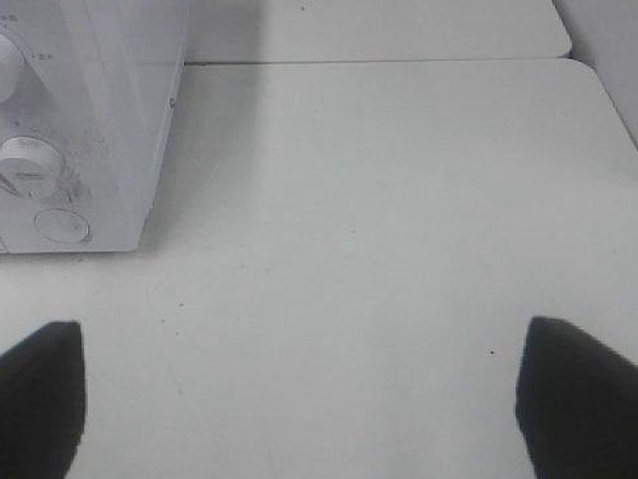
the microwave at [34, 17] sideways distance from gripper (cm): left: 12.9
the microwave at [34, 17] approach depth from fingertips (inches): 9.5
